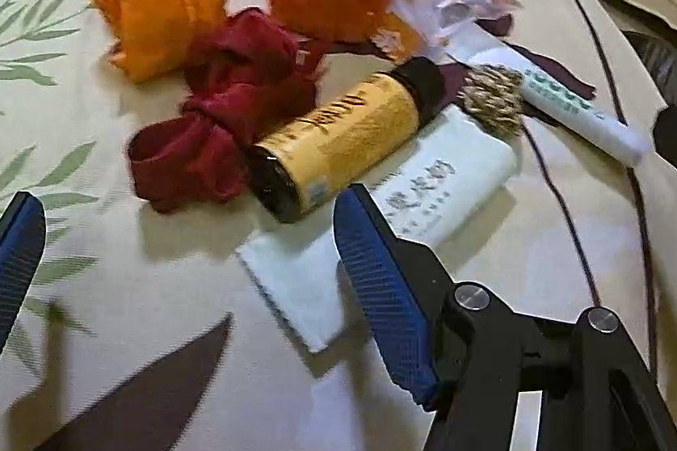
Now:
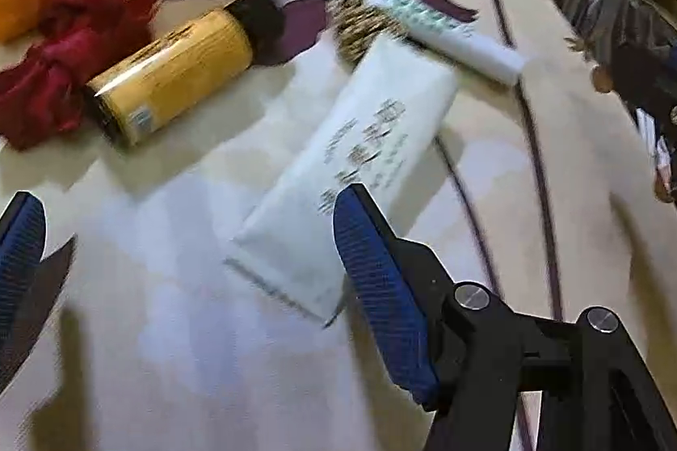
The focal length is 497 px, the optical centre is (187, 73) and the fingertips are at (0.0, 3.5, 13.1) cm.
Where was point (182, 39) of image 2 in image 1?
[358, 106]
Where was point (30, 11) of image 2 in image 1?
[176, 53]
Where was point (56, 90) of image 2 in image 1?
[220, 151]
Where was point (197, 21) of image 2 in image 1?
[368, 86]
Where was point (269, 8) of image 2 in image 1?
[435, 78]
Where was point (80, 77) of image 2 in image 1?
[244, 138]
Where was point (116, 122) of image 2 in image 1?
[294, 194]
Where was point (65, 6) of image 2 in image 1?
[223, 53]
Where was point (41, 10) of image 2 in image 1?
[190, 54]
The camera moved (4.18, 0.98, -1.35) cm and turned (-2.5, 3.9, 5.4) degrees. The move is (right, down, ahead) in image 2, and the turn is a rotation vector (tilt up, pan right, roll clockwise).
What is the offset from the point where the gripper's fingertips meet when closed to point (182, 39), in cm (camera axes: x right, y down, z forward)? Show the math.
In image 1: (358, 106)
Lens distortion: small
Corrected for the turn = (358, 106) rotated by (2.5, -3.9, -5.4) degrees = (322, 70)
Parallax in x = 322 - 182 = 140 px
Pixels from centre = 322 - 187 = 135 px
Depth = (focal length · move right - pixels from centre · move ahead) / parallax = (497 · 4.18 - 135 · (-1.35)) / 140 = (2077.46 - (-182.25)) / 140 = 2259.71 / 140 = 16.1 cm
Right of the camera = (x - centre x) · depth / focal length = (182 - 187) · 16.1 / 497 = -0.2 cm
Down from the camera = (y - centre y) · depth / focal length = (39 - 73) · 16.1 / 497 = -1.1 cm
From the fingertips = (right, down, depth) - fingertips = (-0.2, -1.1, 16.1) - (0.0, 3.5, 13.1) = (-0.2, -4.6, 3.0) cm
Between the fingers? no
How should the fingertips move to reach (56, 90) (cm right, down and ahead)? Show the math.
In image 1: (220, 151)
Lens distortion: small
Corrected for the turn = (220, 151) rotated by (2.5, -3.9, -5.4) degrees = (192, 127)
Parallax in x = 192 - 56 = 136 px
Pixels from centre = 192 - 187 = 5 px
Depth = (focal length · move right - pixels from centre · move ahead) / parallax = (497 · 4.18 - 5 · (-1.35)) / 136 = (2077.46 - (-6.75)) / 136 = 2084.21 / 136 = 15.3 cm
Right of the camera = (x - centre x) · depth / focal length = (56 - 187) · 15.3 / 497 = -4.0 cm
Down from the camera = (y - centre y) · depth / focal length = (90 - 73) · 15.3 / 497 = 0.5 cm
From the fingertips = (right, down, depth) - fingertips = (-4.0, 0.5, 15.3) - (0.0, 3.5, 13.1) = (-4.0, -3.0, 2.2) cm
Between the fingers? no
